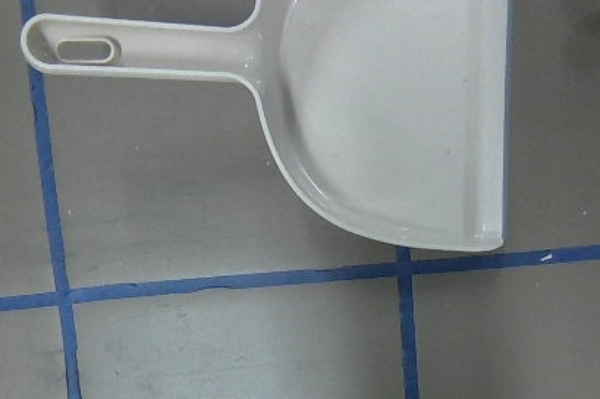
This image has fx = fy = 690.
For the dustpan handle, the width is 0.029 metres.
The physical length of the dustpan handle comes to roughly 0.130 metres.
